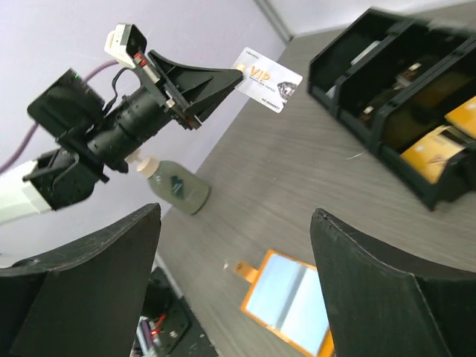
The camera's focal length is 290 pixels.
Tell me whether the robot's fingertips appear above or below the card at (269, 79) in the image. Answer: Below
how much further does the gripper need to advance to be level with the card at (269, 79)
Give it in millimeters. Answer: 243 mm
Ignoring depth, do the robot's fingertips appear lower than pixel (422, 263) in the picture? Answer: No
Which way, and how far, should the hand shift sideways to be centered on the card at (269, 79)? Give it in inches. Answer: Right 1.5 in
